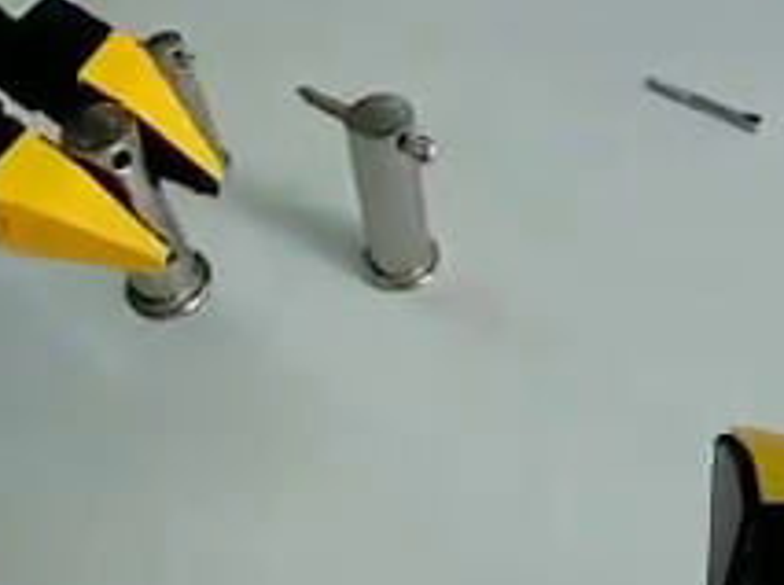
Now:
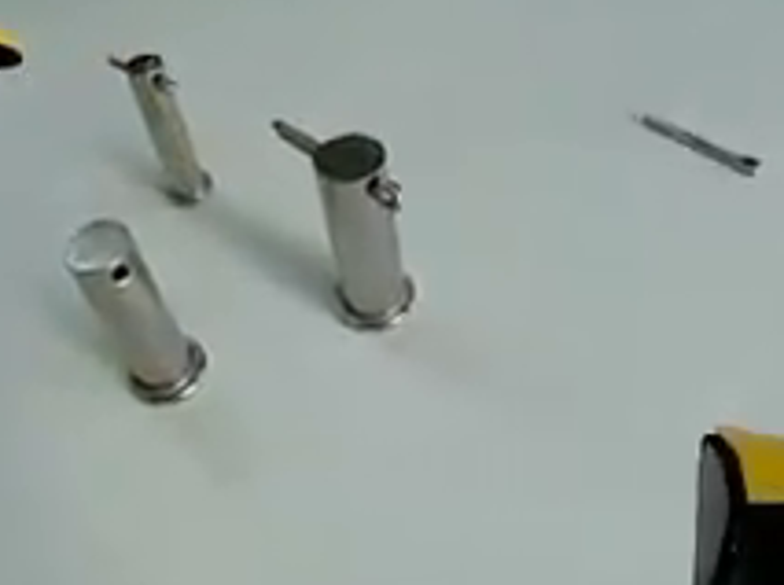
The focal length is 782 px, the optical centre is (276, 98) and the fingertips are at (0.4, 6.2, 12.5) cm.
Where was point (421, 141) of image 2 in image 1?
[441, 104]
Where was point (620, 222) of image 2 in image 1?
[631, 181]
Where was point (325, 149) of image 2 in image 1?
[354, 109]
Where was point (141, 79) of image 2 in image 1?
[163, 54]
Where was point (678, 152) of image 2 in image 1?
[683, 113]
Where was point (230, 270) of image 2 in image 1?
[255, 236]
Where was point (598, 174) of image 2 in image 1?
[607, 138]
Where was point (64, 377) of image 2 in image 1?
[91, 342]
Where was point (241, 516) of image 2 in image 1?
[275, 470]
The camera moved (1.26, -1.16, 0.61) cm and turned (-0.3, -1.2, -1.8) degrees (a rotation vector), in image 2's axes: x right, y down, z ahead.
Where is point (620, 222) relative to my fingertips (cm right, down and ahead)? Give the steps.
In image 1: (631, 181)
Lens distortion: too large to triangulate
Depth ≈ 24.9 cm
Right of the camera ≈ 11.8 cm
Down from the camera ≈ 4.3 cm
From the fingertips = (right, down, depth) - fingertips = (11.8, 4.3, 24.9) - (0.4, 6.2, 12.5) = (11.4, -1.9, 12.4) cm
Between the fingers? no
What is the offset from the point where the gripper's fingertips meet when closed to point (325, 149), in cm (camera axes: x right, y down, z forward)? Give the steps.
In image 1: (354, 109)
Lens distortion: small
Corrected for the turn = (354, 109) rotated by (0.3, 1.2, 1.8) degrees = (370, 108)
Parallax in x = 370 - 325 = 45 px
Pixels from centre = 370 - 276 = 94 px
Depth = (focal length × move right - pixels from centre × move ahead) / parallax = (782 × 1.26 - 94 × 0.61) / 45 = (985.32 - 57.34) / 45 = 927.98 / 45 = 20.6 cm
Right of the camera = (x - centre x) × depth / focal length = (325 - 276) × 20.6 / 782 = 1.3 cm
Down from the camera = (y - centre y) × depth / focal length = (149 - 98) × 20.6 / 782 = 1.3 cm
From the fingertips = (right, down, depth) - fingertips = (1.3, 1.3, 20.6) - (0.4, 6.2, 12.5) = (0.9, -4.9, 8.1) cm
Between the fingers? no
